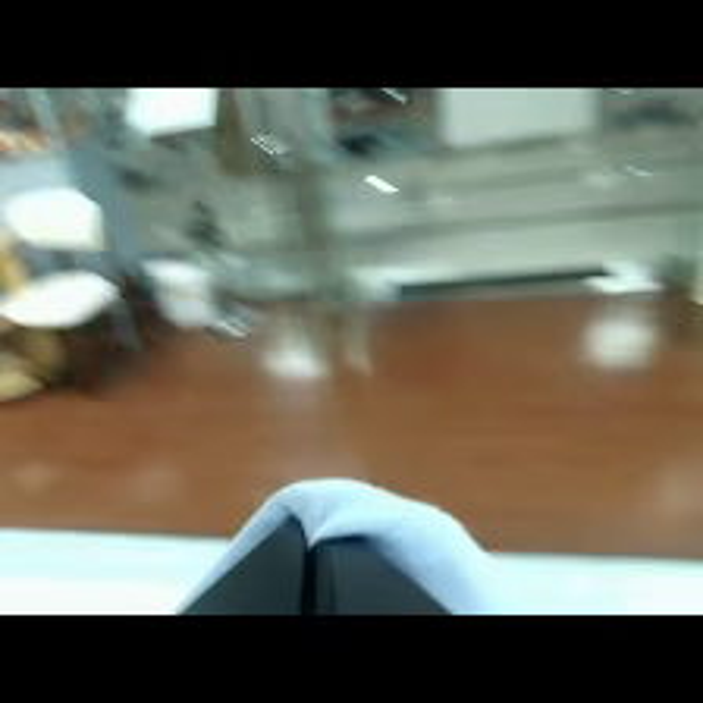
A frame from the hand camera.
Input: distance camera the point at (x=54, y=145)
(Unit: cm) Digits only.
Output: 204.8
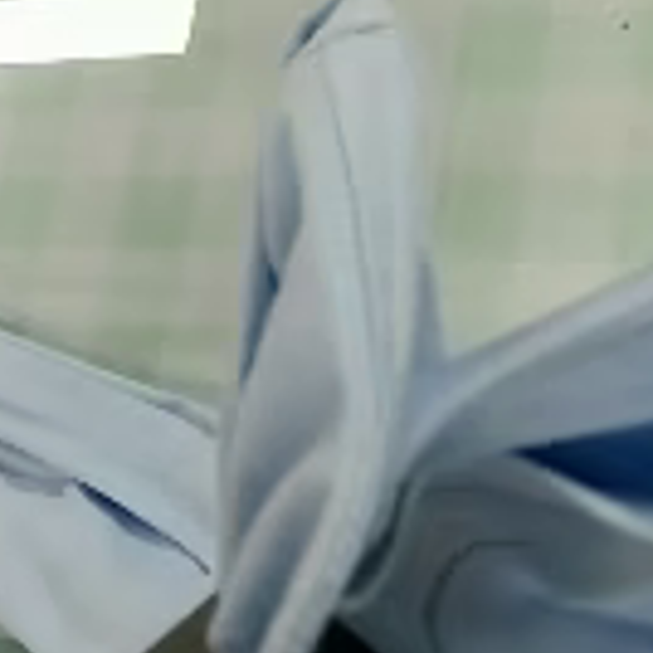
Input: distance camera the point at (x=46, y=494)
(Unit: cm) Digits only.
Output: 50.5
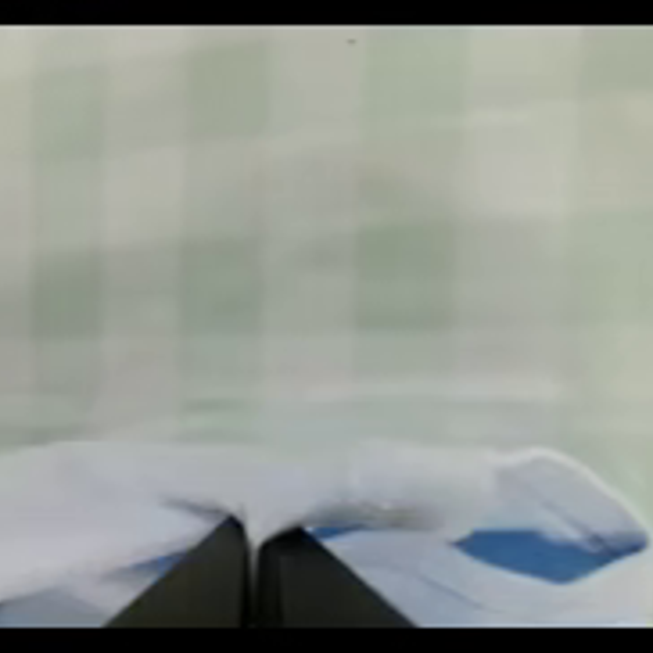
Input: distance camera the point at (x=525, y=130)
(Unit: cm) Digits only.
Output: 31.6
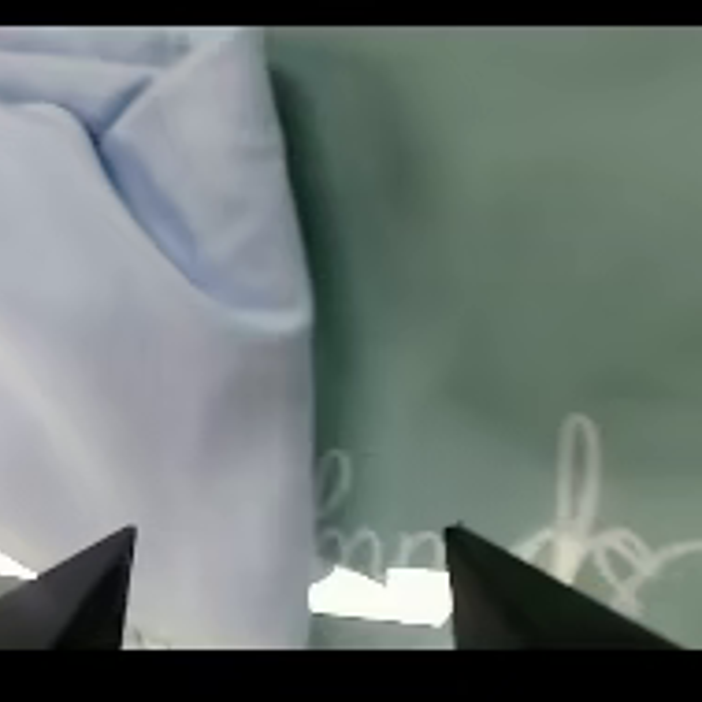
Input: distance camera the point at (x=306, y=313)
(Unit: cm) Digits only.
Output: 19.4
